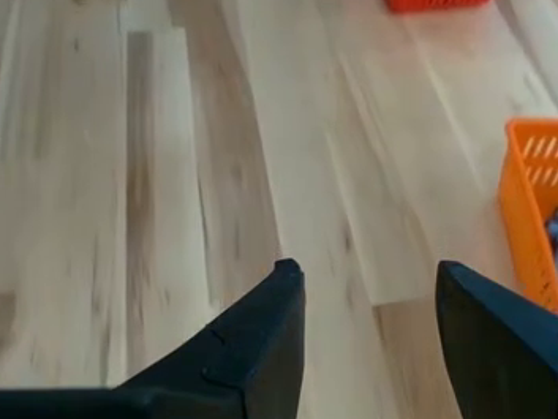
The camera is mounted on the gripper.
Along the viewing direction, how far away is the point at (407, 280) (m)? 0.294
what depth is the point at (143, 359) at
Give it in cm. 27.3
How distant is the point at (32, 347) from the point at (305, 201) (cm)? 16.8
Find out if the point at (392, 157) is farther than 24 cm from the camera yep
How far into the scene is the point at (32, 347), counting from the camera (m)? 0.278
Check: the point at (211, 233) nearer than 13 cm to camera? nope
